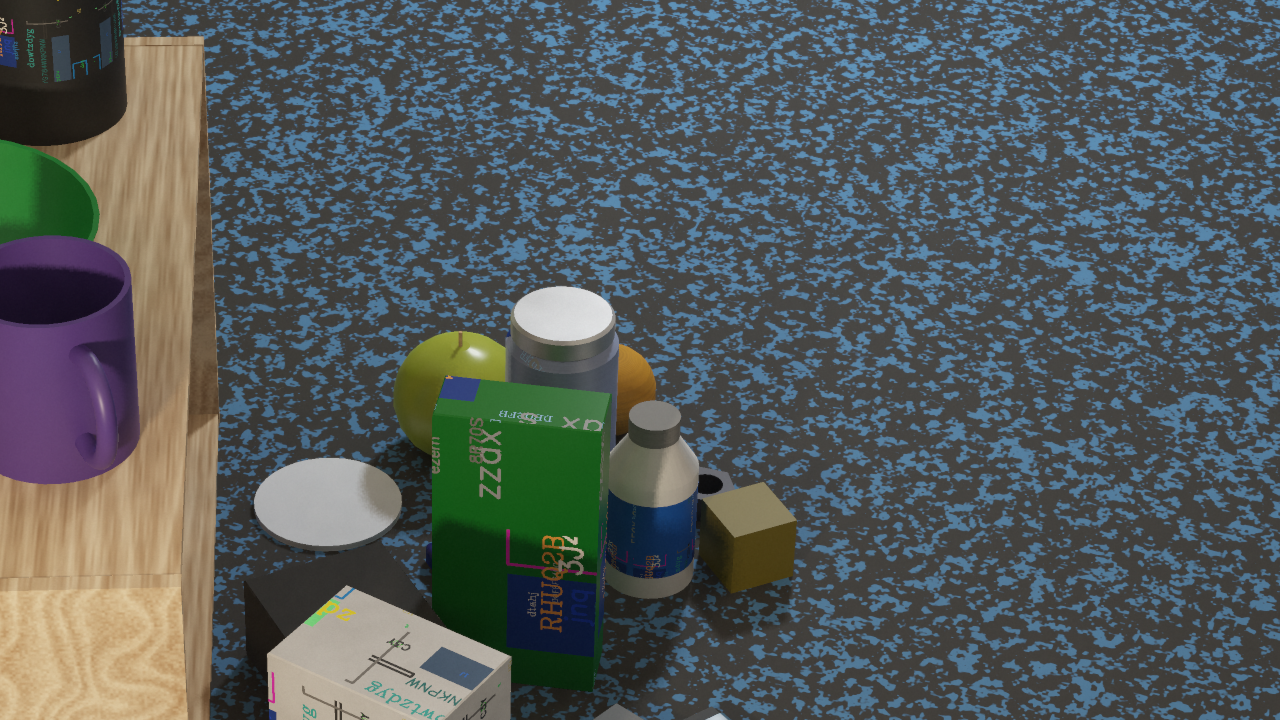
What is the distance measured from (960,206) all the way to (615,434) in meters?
0.433

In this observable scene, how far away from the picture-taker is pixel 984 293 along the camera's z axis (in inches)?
90.16

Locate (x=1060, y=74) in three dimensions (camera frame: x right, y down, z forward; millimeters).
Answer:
(313, -213, 2541)

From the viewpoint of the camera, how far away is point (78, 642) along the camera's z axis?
1576 millimetres

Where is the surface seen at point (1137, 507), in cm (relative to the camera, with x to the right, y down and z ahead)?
(30.6, 9.1, 209.7)

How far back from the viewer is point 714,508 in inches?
79.19

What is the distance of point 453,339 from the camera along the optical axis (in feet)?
6.852

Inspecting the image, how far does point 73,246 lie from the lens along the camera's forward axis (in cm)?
163.9

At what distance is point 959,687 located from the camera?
1.948 metres

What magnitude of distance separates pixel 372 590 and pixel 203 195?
280 millimetres

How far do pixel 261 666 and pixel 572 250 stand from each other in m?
0.489

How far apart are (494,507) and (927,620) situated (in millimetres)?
289

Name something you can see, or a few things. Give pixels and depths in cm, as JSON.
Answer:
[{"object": "box", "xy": [522, 524], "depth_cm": 187.2}, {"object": "bottle", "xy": [651, 505], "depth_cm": 196.7}]

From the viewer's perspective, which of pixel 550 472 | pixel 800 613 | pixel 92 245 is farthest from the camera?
pixel 800 613

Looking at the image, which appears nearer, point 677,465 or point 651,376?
point 677,465

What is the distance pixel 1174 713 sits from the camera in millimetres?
1936

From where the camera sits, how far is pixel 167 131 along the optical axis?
1.898 m

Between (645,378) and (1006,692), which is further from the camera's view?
(645,378)
